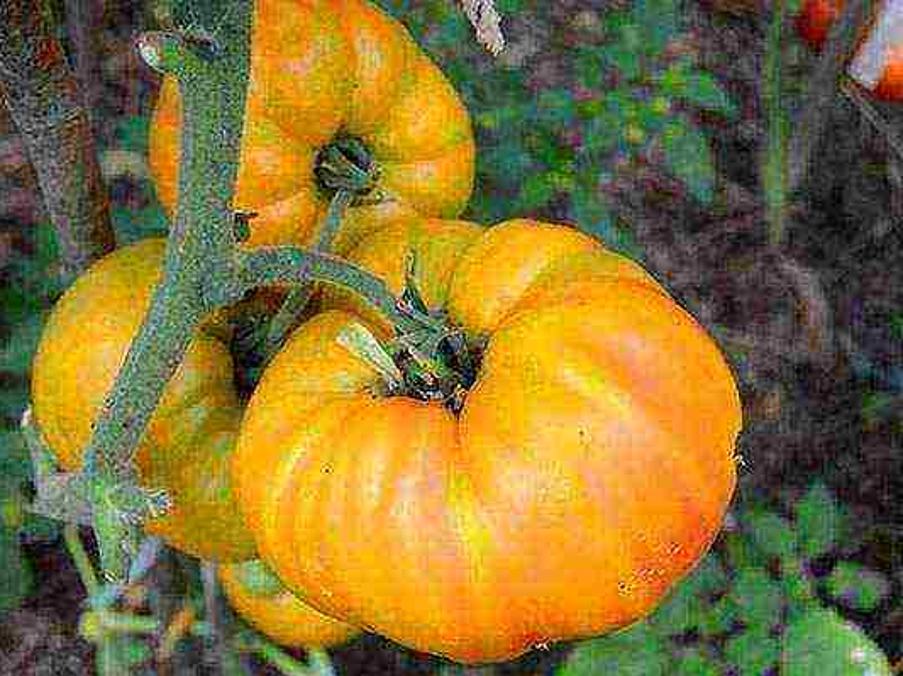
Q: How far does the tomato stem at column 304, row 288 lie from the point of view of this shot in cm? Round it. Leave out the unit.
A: 50
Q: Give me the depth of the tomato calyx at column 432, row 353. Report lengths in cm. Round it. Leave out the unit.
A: 45
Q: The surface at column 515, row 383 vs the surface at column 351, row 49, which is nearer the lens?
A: surface at column 515, row 383
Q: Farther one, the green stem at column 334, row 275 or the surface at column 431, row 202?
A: surface at column 431, row 202
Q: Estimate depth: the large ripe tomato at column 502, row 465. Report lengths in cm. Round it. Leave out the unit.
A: 43
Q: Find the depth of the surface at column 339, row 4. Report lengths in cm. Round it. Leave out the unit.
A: 51
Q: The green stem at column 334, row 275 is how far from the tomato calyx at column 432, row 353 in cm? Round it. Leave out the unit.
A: 3
